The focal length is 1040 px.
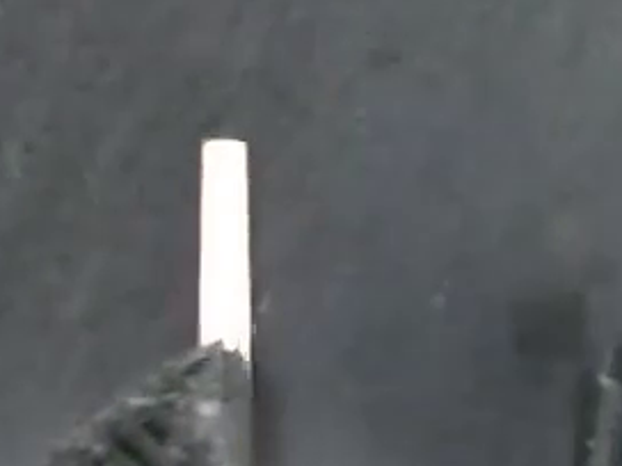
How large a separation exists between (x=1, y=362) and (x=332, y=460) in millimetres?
41

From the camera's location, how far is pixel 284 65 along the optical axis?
109 millimetres

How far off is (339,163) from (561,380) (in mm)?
39

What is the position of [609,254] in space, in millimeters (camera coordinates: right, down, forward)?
(34, 3, 119)

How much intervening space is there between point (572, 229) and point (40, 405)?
65 mm

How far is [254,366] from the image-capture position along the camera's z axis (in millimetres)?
122

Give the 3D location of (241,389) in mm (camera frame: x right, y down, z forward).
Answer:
(-8, 18, 121)

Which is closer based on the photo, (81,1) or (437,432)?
(81,1)

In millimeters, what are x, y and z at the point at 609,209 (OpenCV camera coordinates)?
(34, -3, 117)

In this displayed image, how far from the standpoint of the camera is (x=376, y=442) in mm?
126

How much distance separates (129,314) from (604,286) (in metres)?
0.055

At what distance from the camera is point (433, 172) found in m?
0.114

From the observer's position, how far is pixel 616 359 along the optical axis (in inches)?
4.78

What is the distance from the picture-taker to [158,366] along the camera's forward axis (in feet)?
0.396

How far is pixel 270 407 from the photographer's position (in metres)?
0.124

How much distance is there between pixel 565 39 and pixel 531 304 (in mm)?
31

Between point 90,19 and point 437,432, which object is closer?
point 90,19

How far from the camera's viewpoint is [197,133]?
0.365 ft

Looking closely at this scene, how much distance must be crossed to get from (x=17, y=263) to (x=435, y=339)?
4.9 centimetres

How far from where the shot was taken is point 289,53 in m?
0.109
